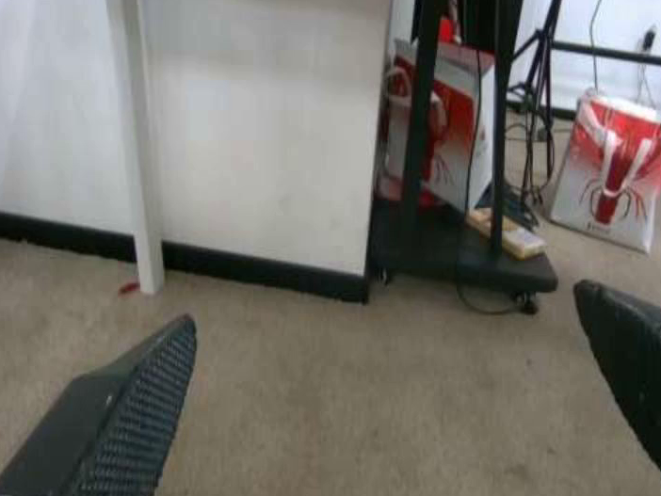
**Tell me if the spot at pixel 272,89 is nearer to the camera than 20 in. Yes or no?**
no

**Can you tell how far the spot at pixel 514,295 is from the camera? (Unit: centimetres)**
104.2 cm.

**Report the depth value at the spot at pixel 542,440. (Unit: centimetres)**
About 71.0 cm from the camera.

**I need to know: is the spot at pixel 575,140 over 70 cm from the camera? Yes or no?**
yes

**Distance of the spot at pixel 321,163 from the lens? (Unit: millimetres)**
885 mm from the camera.

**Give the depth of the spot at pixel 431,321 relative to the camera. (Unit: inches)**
Around 36.9 in.

